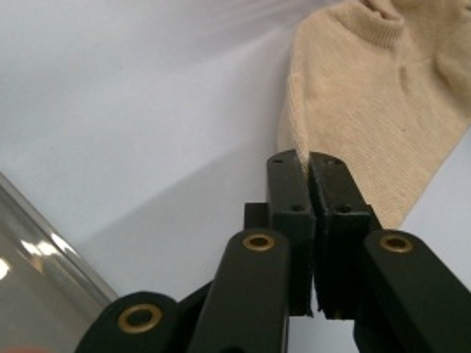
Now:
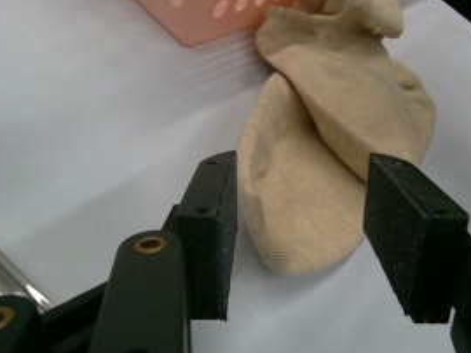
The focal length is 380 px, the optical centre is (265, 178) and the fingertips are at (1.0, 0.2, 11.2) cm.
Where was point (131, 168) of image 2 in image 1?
[158, 106]
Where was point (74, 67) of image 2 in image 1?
out of view
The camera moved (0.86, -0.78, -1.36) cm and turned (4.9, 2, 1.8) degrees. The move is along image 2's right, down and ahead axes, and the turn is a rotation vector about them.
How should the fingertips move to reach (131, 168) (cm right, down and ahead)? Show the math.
Match in image 1: (158, 106)
Lens distortion: small
Corrected for the turn = (158, 106) rotated by (-4.9, -2, -1.8) degrees = (143, 142)
Shift in y = 142 - 168 = -26 px
Pixels from centre = 142 - 178 = -36 px
Depth = (focal length · move down - pixels from centre · move ahead) / shift = (380 · (-0.78) - (-36) · (-1.36)) / (-26) = (-296.4 - 48.96) / (-26) = -345.36 / (-26) = 13.3 cm
Right of the camera = (x - centre x) · depth / focal length = (131 - 265) · 13.3 / 380 = -4.7 cm
Down from the camera = (y - centre y) · depth / focal length = (168 - 178) · 13.3 / 380 = -0.3 cm
Offset = (right, down, depth) - fingertips = (-4.7, -0.3, 13.3) - (1.0, 0.2, 11.2) = (-5.7, -0.5, 2.1) cm
Is that point where the fingertips would close? no
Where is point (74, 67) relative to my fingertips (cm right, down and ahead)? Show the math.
Match in image 1: out of view, so can't triangulate
Depth by eye ≈ 15.0 cm
Right of the camera = (x - centre x) · depth / focal length = (74 - 265) · 15.0 / 380 = -7.5 cm
Down from the camera = (y - centre y) · depth / focal length = (67 - 178) · 15.0 / 380 = -4.4 cm
Offset = (right, down, depth) - fingertips = (-7.5, -4.4, 15.0) - (1.0, 0.2, 11.2) = (-8.5, -4.6, 3.8) cm
Is that point where the fingertips would close? no
